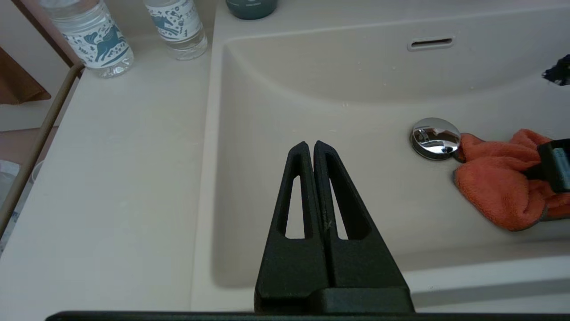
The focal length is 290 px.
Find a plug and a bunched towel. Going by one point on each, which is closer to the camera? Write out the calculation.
Plug: pixel (436, 137), depth ≈ 41.2 cm
Bunched towel: pixel (494, 187), depth ≈ 35.1 cm
Depths: 35.1 < 41.2
Answer: bunched towel
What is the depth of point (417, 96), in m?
0.454
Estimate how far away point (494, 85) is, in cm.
43.9
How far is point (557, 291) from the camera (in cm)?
23.0
